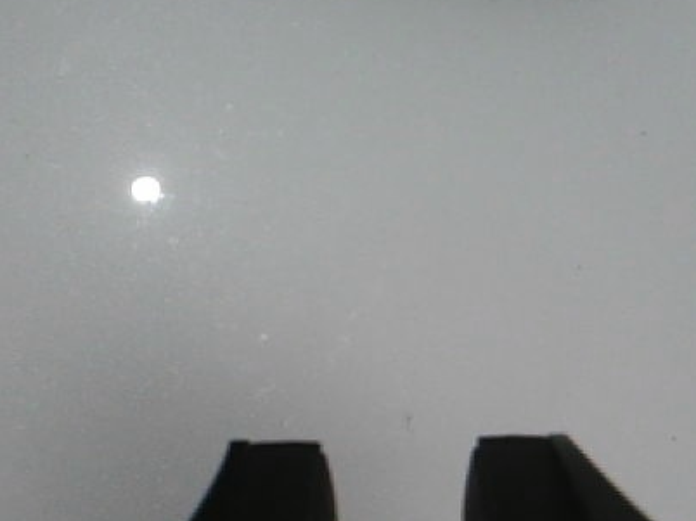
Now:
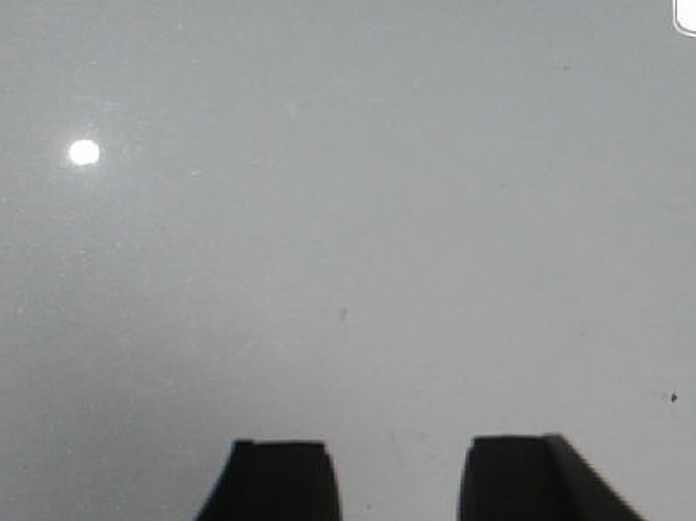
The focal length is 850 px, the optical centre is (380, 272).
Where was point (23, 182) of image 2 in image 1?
[70, 280]
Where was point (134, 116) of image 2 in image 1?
[185, 205]
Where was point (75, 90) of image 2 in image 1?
[124, 179]
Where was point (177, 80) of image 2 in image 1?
[229, 163]
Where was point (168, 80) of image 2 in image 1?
[220, 164]
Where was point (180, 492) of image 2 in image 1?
out of view
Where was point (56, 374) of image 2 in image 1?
[103, 493]
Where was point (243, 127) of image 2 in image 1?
[298, 211]
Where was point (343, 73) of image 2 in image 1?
[403, 149]
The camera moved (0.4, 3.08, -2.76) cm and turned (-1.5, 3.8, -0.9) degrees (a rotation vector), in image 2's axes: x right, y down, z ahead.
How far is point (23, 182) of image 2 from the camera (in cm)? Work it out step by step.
In image 1: (70, 280)
Lens distortion: small
Without the rotation = (70, 280) rotated by (1.5, -3.8, 0.9) degrees = (4, 252)
Disparity in y = 252 − 182 = 70 px
Pixels from centre = 252 − 272 = -20 px
Depth = (focal length × move down − pixels from centre × move ahead) ÷ disparity = (850 × 3.08 − (-20) × (-2.76)) ÷ 70 = (2618 − 55.2) ÷ 70 = 2562.8 ÷ 70 = 36.6 cm
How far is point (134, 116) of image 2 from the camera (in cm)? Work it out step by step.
In image 1: (185, 205)
Lens distortion: small
Without the rotation = (185, 205) rotated by (1.5, -3.8, 0.9) degrees = (125, 178)
Disparity in y = 178 − 116 = 62 px
Pixels from centre = 178 − 272 = -94 px
Depth = (focal length × move down − pixels from centre × move ahead) ÷ disparity = (850 × 3.08 − (-94) × (-2.76)) ÷ 62 = (2618 − 259.44) ÷ 62 = 2358.56 ÷ 62 = 38.0 cm
